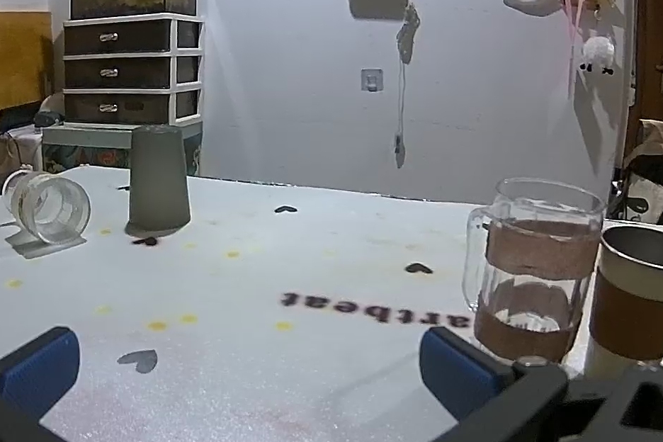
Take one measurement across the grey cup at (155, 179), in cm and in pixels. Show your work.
Actual size ≈ 6.7 cm
Edges: (130, 179), (186, 179)
Size in the image = 186 - 130 = 56 px
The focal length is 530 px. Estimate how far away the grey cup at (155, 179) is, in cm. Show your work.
Distance = focal length * actual size / size in the image = 530 * 6.7 / 56 = 63.4 cm
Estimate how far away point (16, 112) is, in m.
1.449
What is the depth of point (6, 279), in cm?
47.1
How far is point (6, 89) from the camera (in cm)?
142.0
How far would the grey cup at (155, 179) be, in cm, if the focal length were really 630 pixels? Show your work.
Distance = focal length * actual size / size in the image = 630 * 6.7 / 56 = 75.4 cm
